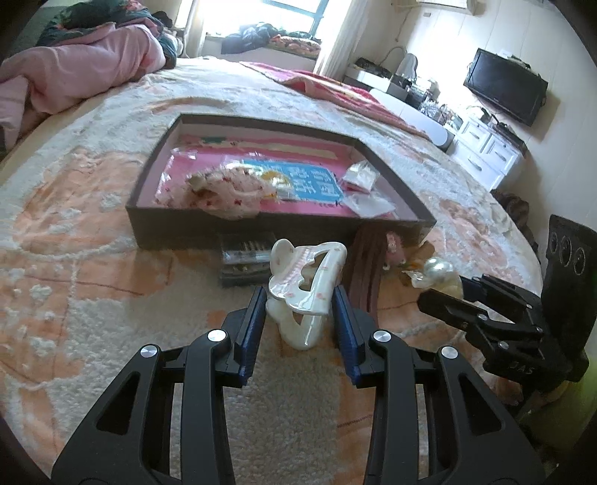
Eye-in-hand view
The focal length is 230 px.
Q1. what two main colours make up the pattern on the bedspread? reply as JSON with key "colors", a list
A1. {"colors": ["peach", "cream"]}

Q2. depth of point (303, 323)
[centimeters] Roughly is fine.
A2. It's about 10 centimetres away.

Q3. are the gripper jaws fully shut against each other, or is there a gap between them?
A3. There's a gap between the jaws, with the white hair-clip-like piece sitting in it.

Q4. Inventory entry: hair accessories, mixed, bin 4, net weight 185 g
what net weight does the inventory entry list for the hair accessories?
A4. The entry lists a net weight of 185 g.

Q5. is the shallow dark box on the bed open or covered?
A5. It's open at the top, with its contents showing.

